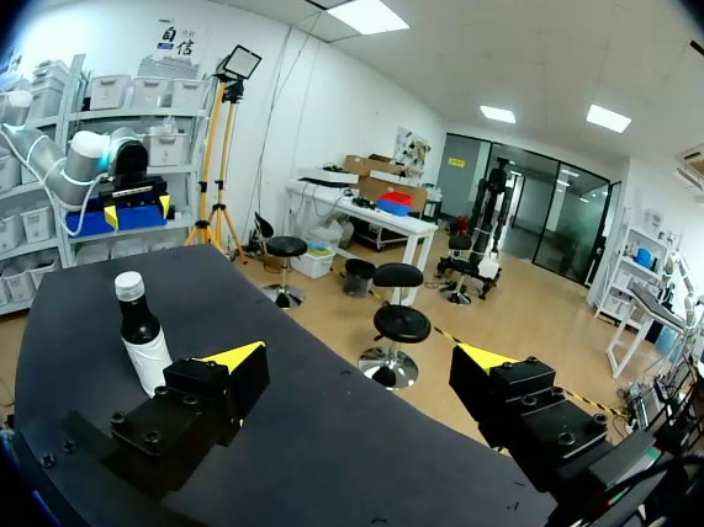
In this picture, how far from the camera is the tripod located at [239, 63]?
Answer:
Approx. 1.21m.
what depth is the spot at [302, 289] at
Answer:
Approx. 2.28m.
Distance from the spot at [564, 137] to the tripod located at [239, 63]?
Answer:
Approx. 4.82m.
Depth reading at the spot at [313, 214]?
Answer:
Approx. 3.27m.
Tell me how far into the scene the spot at [564, 137] sits, measured from the camera.
Answer:
Approx. 2.96m.
In this photo, does the spot at [184, 184] lie less than 4m from the point the shot was taken from?
Answer:
Yep.
What's the range from the camera to the spot at [342, 270]?
Answer:
Approx. 2.79m.
